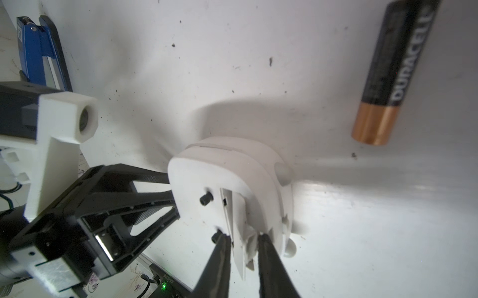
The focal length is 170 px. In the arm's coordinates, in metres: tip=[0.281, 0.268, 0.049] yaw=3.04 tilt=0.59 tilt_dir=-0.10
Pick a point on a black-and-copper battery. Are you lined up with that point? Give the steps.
Black-and-copper battery: pixel (395, 74)
Where the gripper would land: (241, 243)
Offset right in the image ~ 0.044 m
Offset up in the image ~ 0.084 m
Image right, in the arm's axes = (cos(yaw), sin(yaw)) = (cos(3.04), sin(3.04)) = (-0.995, 0.101)
Image up, in the arm's axes = (-sin(yaw), cos(yaw)) = (-0.101, -0.995)
Move = offset right * image right + offset up * image up = 0.044 * (-0.995, 0.101) + 0.084 * (-0.101, -0.995) = (-0.052, -0.079) m
New position = tip + move = (0.281, 0.268) + (-0.052, -0.079) = (0.229, 0.189) m
Length of the move = sqrt((-0.052)**2 + (-0.079)**2) = 0.095 m
Lined up (within 0.02 m)? 0.095 >= 0.02, so no
